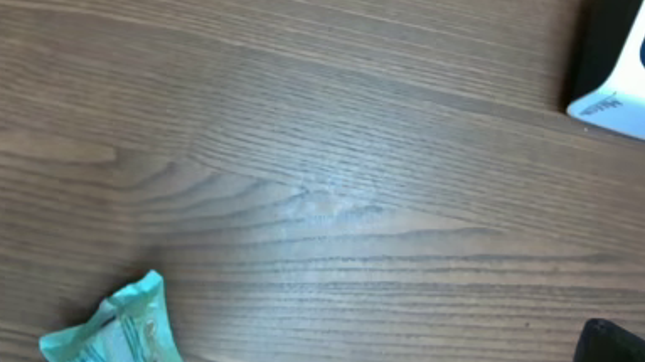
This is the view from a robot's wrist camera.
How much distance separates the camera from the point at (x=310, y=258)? 38.2 cm from the camera.
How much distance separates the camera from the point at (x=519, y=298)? 41.2 cm from the camera.
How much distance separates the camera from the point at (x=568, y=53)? 43.6 cm from the camera.
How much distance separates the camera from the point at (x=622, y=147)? 44.0 cm from the camera.
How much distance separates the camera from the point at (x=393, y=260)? 39.4 cm from the camera.
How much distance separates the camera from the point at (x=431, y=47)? 41.2 cm from the camera.
